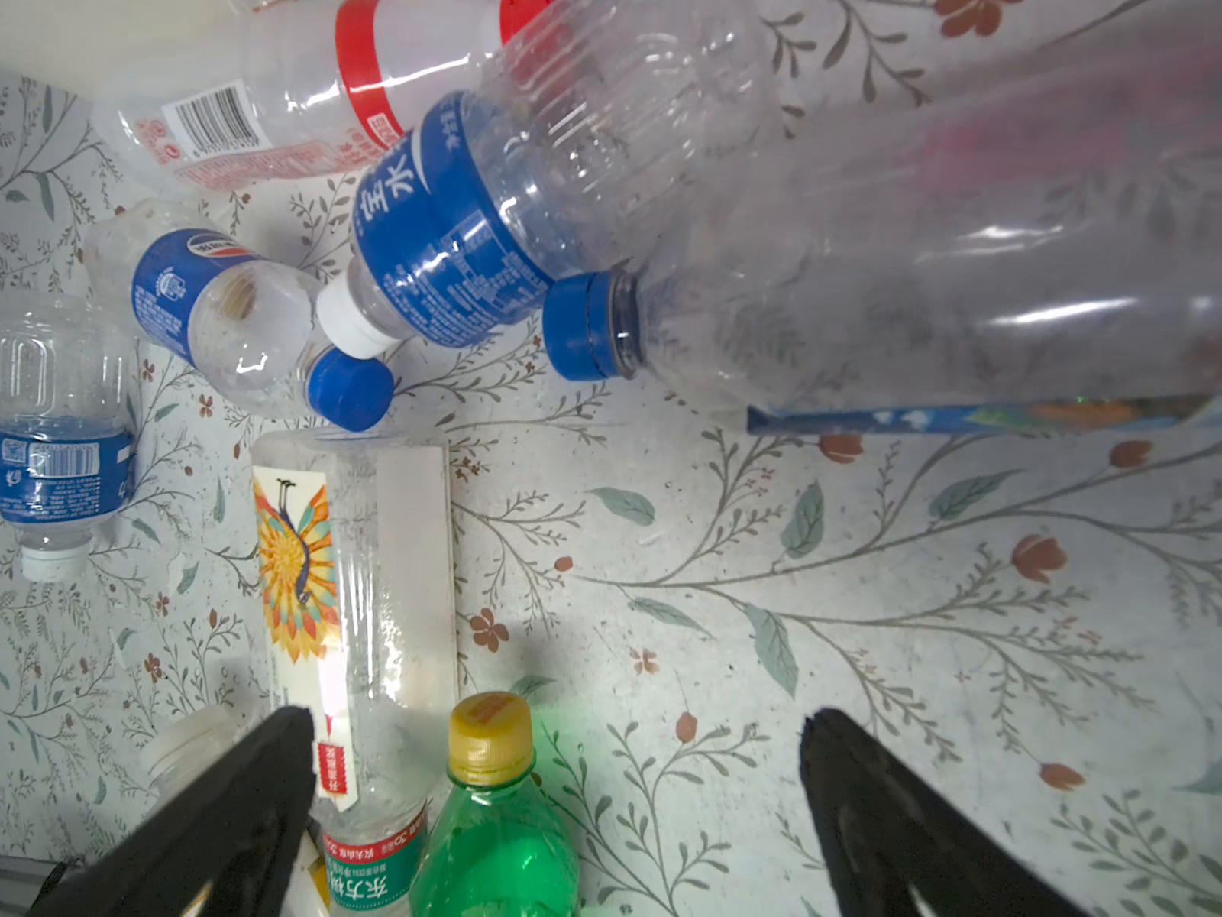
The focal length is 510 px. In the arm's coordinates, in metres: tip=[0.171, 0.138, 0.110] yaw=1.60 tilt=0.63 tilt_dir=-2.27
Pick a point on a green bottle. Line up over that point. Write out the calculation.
Green bottle: pixel (496, 865)
Where the gripper would land: (692, 582)
Gap right in the picture ≈ -0.051 m
Gap up in the picture ≈ -0.084 m
Picture right, in the arm's axes = (cos(yaw), sin(yaw)) = (cos(1.60), sin(1.60)) = (-0.029, 1.000)
Picture up, in the arm's axes = (-sin(yaw), cos(yaw)) = (-1.000, -0.029)
Move = gap right * picture right + gap up * picture up = -0.051 * (-0.029, 1.000) + (-0.084) * (-1.000, -0.029) = (0.085, -0.049) m
Target = tip + move = (0.171, 0.138) + (0.085, -0.049) = (0.256, 0.089) m
Distance to move = sqrt(0.085^2 + (-0.049)^2) = 0.098 m
Lined up before moving (within 0.02 m)? 0.098 >= 0.02, so no
